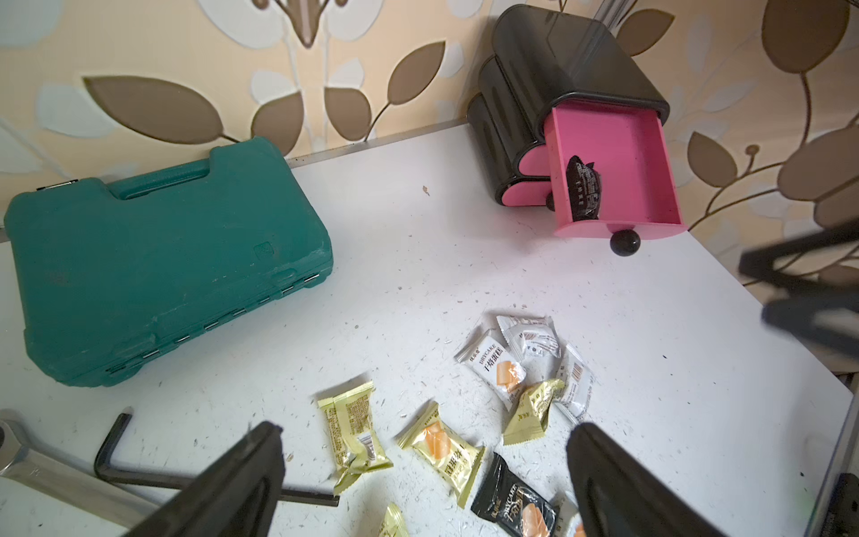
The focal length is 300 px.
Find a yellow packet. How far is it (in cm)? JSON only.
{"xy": [359, 453], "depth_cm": 27.4}
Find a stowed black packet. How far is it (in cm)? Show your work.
Pixel: (583, 177)
Endpoints: (582, 160), (586, 219)
Span in pixels = √((586 − 582)² + (219 − 160)²) = 59 px
Physical span ≈ 6.4 cm
Distance = focal length × physical span / span in pixels = 300 × 6.4 / 59 = 32.5 cm
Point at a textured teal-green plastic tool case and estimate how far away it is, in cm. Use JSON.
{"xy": [150, 256], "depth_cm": 27.8}
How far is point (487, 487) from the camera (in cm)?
29.5
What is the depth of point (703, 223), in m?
0.612
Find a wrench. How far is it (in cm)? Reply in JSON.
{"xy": [132, 511], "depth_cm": 23.3}
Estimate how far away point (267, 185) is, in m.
0.344
